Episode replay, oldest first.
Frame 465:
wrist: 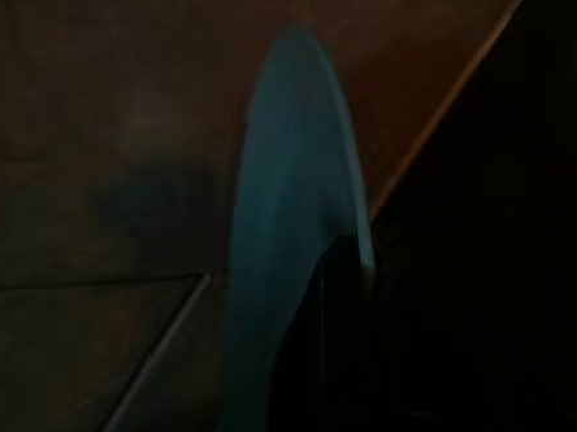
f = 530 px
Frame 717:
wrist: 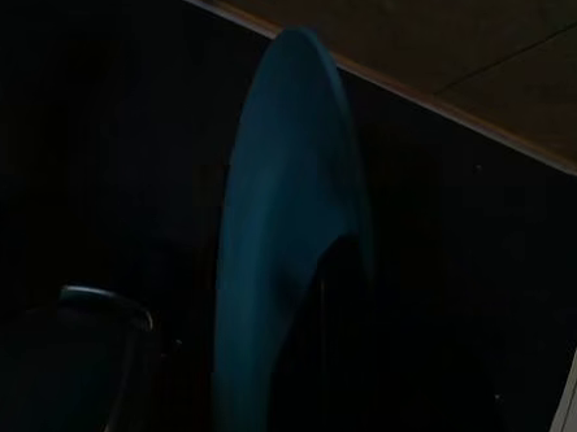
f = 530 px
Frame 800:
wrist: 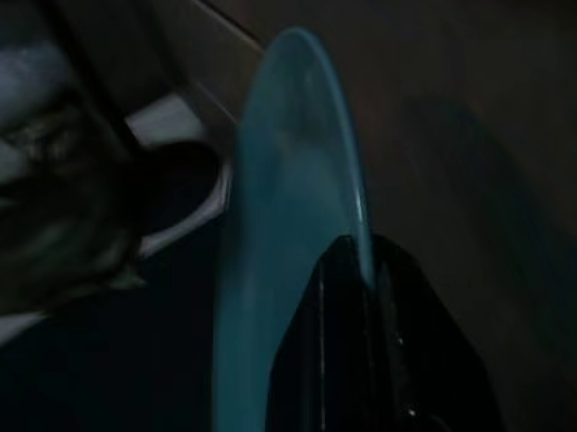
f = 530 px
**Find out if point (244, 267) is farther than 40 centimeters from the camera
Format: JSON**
{"value": false}

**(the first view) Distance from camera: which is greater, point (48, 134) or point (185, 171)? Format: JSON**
{"value": "point (185, 171)"}

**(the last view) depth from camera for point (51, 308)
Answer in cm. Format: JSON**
{"value_cm": 99.7}

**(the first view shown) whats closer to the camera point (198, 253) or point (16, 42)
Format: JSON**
{"value": "point (16, 42)"}

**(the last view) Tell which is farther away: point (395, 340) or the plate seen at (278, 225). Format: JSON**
{"value": "plate seen at (278, 225)"}

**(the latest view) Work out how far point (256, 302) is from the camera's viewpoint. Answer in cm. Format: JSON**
{"value_cm": 22.0}

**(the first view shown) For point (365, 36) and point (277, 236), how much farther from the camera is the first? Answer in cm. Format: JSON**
{"value_cm": 19.7}

